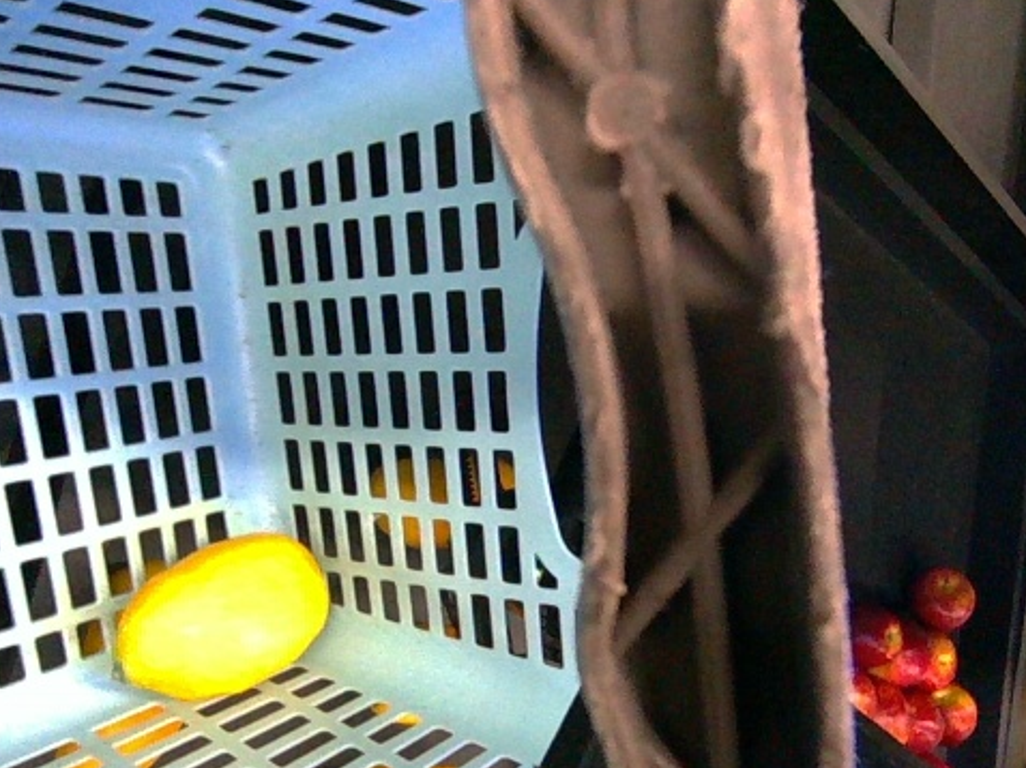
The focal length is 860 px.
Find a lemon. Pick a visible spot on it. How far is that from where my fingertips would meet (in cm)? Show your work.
Where the fingertips would meet: at (658, 674), depth ≈ 10.2 cm
Lemon: at (222, 614), depth ≈ 30.9 cm
Forward = object depth − fingertip depth = 30.9 − 10.2 = 20.7 cm
Right of the fingertips ≈ -14.0 cm
Down from the fingertips ≈ 2.2 cm
Straight-line distance = √(forward² + right² + down²) = √(20.7² + (-14.0)² + 2.2²) = 25.1 cm
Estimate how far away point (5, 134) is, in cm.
26.0
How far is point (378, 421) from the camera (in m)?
0.314
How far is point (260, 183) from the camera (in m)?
0.308
